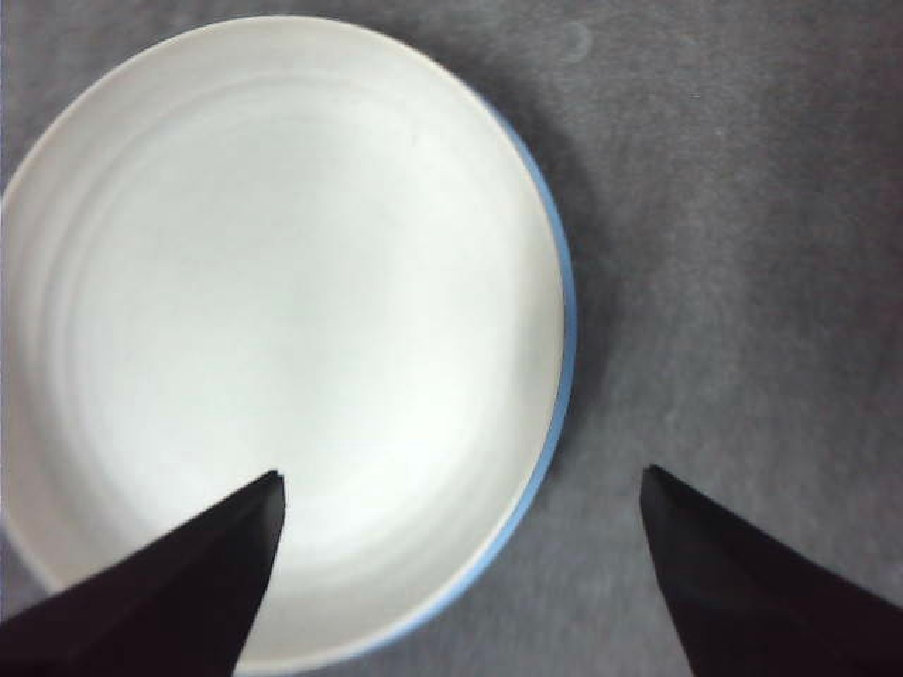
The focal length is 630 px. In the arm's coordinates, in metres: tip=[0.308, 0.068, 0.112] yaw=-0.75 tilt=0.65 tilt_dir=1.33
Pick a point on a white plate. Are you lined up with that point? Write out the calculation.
White plate: pixel (282, 309)
Where the gripper would land if lowered straight down: (541, 479)
Offset right in the image: about -0.097 m
Offset up in the image: about 0.059 m
Image right, in the arm's axes = (cos(yaw), sin(yaw)) = (cos(-0.75), sin(-0.75)) = (0.732, -0.682)
Image up, in the arm's axes = (-sin(yaw), cos(yaw)) = (0.682, 0.732)
Move = offset right * image right + offset up * image up = -0.097 * (0.732, -0.682) + 0.059 * (0.682, 0.732) = (-0.031, 0.109) m
Target = tip + move = (0.308, 0.068) + (-0.031, 0.109) = (0.277, 0.177) m
Distance to move = sqrt((-0.031)^2 + 0.109^2) = 0.113 m
Lined up (within 0.02 m)? 0.113 >= 0.02, so no
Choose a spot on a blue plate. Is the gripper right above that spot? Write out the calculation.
Blue plate: pixel (562, 325)
Where the gripper would land if lowered straight down: (541, 479)
Offset right in the image: about 0.008 m
Offset up in the image: about 0.044 m
Image right, in the arm's axes = (cos(yaw), sin(yaw)) = (cos(-0.75), sin(-0.75)) = (0.732, -0.682)
Image up, in the arm's axes = (-sin(yaw), cos(yaw)) = (0.682, 0.732)
Move = offset right * image right + offset up * image up = 0.008 * (0.732, -0.682) + 0.044 * (0.682, 0.732) = (0.036, 0.027) m
Target = tip + move = (0.308, 0.068) + (0.036, 0.027) = (0.344, 0.095) m
Distance to move = sqrt(0.036^2 + 0.027^2) = 0.045 m
Lined up (within 0.02 m)? 0.045 >= 0.02, so no
